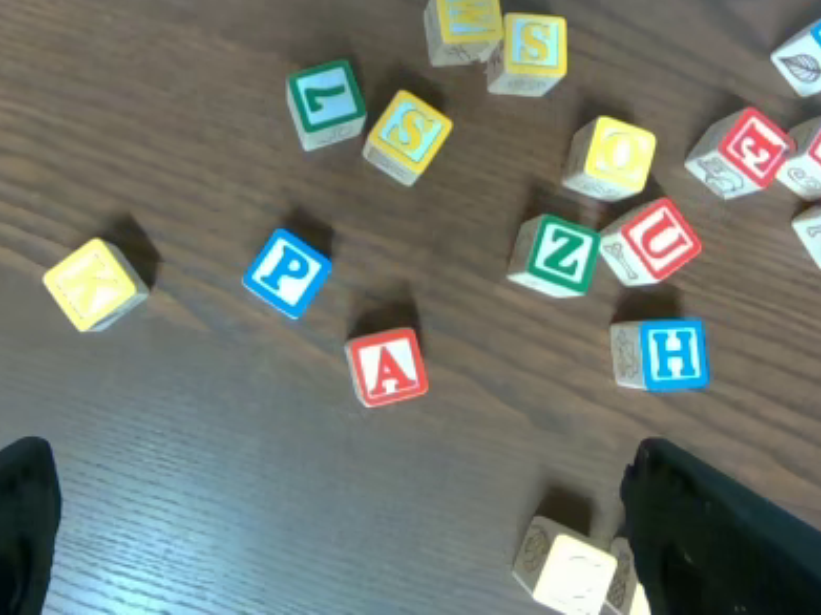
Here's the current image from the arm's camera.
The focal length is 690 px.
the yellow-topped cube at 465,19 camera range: 32.3 centimetres
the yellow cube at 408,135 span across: 3.1 centimetres
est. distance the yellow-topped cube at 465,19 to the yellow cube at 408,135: 6.4 centimetres
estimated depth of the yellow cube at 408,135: 31.4 centimetres
